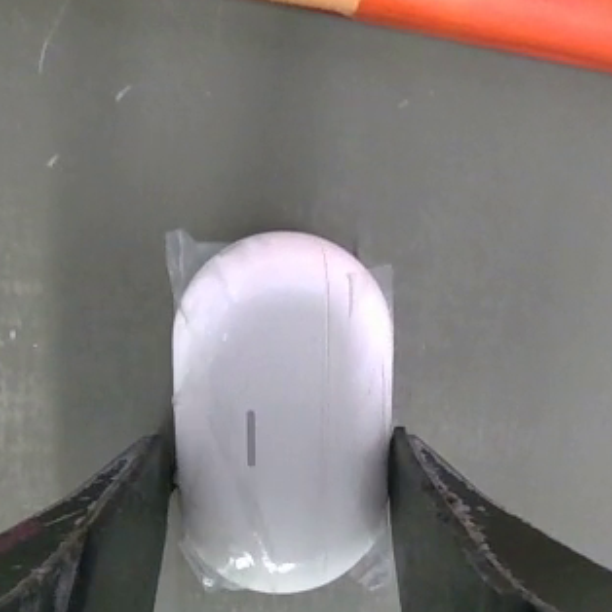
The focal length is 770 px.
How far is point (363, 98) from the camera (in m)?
0.15
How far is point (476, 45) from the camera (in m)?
0.15
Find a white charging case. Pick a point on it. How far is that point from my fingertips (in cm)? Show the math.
Where the fingertips would meet: at (278, 451), depth ≈ 14.9 cm
White charging case: at (283, 330), depth ≈ 13.5 cm
Ahead = object depth - fingertip depth = 13.5 - 14.9 = -1.4 cm
Right of the fingertips ≈ 0.1 cm
Down from the fingertips ≈ -2.3 cm
Total distance = sqrt(ahead^2 + right^2 + down^2) = sqrt((-1.4)^2 + 0.1^2 + (-2.3)^2) = 2.7 cm
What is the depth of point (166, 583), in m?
0.16
